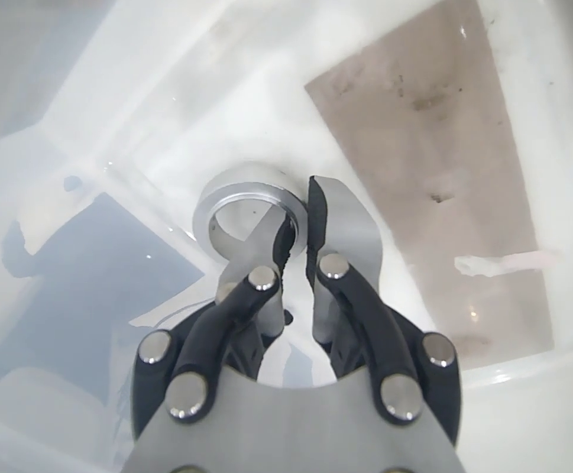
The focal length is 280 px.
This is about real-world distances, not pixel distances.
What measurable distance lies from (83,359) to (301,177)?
271 millimetres

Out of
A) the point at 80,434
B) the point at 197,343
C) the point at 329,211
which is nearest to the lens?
the point at 197,343

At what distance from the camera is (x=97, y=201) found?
13.8 centimetres

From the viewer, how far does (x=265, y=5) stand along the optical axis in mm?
80

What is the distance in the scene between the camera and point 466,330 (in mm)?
170

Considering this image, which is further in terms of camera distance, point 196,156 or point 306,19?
point 196,156

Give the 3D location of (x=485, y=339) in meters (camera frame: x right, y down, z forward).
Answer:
(0.124, 0.065, 0.175)

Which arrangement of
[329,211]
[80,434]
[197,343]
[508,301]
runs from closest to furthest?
[197,343]
[329,211]
[508,301]
[80,434]

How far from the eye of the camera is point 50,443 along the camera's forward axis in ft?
1.089

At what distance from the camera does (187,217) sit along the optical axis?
0.137 m

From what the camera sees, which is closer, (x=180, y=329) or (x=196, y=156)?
(x=180, y=329)

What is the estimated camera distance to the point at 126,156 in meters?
0.121

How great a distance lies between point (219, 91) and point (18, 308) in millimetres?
245

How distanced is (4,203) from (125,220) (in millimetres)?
73

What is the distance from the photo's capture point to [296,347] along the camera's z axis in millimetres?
202

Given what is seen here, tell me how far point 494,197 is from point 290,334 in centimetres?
14.1

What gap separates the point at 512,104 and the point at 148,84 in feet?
0.431

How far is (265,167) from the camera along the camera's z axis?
4.55 inches

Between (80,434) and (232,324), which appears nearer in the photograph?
(232,324)

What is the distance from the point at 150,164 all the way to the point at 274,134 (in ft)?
0.187

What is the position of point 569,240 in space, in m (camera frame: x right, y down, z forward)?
(0.132, 0.003, 0.121)

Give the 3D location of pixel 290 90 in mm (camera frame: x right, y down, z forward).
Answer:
(1, -51, 95)

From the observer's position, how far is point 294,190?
115 mm
